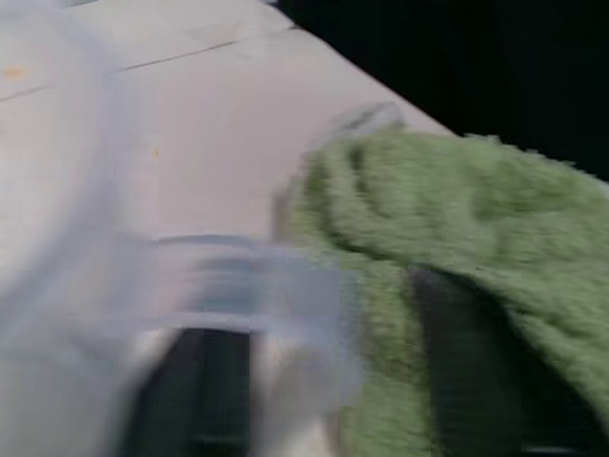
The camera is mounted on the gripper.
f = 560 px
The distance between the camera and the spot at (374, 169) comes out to 151 mm.
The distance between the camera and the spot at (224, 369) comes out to 71 mm.
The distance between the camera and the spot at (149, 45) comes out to 284 mm.
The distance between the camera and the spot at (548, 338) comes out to 114 mm.
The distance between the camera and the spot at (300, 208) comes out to 149 mm.
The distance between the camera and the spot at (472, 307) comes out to 86 mm.
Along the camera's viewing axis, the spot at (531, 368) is 75 mm out.
